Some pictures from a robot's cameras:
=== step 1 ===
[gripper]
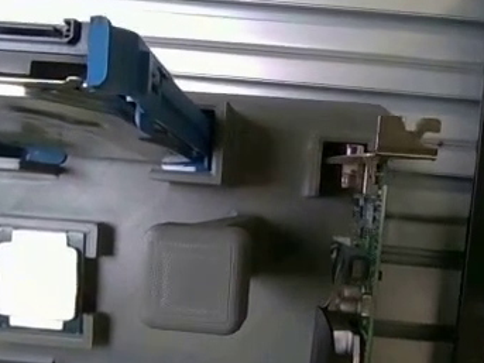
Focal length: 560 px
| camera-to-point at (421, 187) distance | 28.8 centimeters |
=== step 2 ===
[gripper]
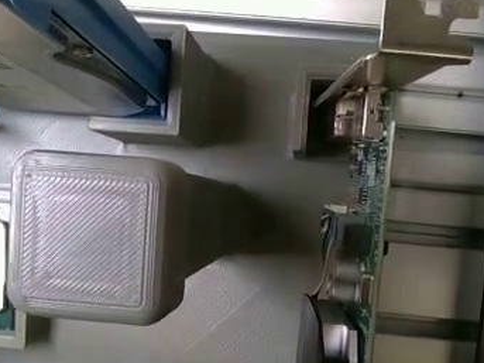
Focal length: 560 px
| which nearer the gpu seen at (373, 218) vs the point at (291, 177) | the gpu seen at (373, 218) |
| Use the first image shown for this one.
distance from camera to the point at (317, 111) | 29.0 centimeters |
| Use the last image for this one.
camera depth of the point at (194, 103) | 21.5 centimeters |
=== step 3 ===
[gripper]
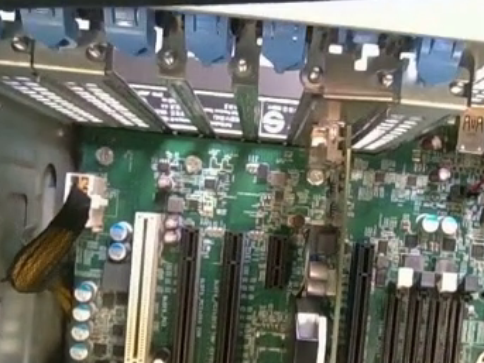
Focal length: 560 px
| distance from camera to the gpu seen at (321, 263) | 20.5 centimeters |
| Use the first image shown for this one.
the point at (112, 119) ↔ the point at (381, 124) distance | 7.9 centimeters |
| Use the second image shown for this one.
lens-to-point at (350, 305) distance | 16.1 centimeters |
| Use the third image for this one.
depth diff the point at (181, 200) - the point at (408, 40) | 11.7 centimeters |
